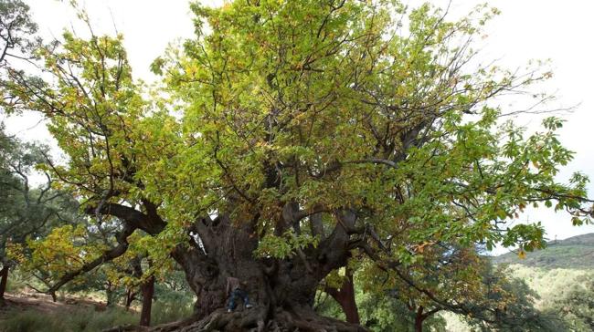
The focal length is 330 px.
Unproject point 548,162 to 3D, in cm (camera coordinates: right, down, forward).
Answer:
(416, -5, 544)

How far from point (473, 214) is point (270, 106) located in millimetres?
4346

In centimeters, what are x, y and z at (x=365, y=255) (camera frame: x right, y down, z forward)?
(297, 388, 1418)

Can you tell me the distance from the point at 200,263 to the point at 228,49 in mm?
6914

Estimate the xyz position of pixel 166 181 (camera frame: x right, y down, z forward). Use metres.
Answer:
(-2.83, 0.35, 7.15)

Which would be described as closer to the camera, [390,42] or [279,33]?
[279,33]

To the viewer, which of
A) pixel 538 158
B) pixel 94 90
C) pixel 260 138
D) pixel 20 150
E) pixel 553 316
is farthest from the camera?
pixel 553 316

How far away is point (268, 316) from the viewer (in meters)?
9.47

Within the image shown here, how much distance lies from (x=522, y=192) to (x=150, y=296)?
15.4m

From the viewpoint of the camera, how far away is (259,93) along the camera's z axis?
702 cm

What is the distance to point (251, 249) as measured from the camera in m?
10.7

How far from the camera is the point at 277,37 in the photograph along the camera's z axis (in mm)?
5832

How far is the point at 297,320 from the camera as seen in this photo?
31.2 feet

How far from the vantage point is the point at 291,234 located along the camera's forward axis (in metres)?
7.65

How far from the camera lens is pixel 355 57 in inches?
340

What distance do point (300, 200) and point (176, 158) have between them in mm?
3183

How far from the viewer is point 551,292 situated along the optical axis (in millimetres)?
37125

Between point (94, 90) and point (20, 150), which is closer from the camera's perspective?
point (94, 90)

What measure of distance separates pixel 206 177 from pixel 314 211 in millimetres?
3532

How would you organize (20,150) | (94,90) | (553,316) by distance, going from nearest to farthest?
1. (94,90)
2. (20,150)
3. (553,316)

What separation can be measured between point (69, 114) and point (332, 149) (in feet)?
21.1

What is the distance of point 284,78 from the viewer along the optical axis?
6.82m
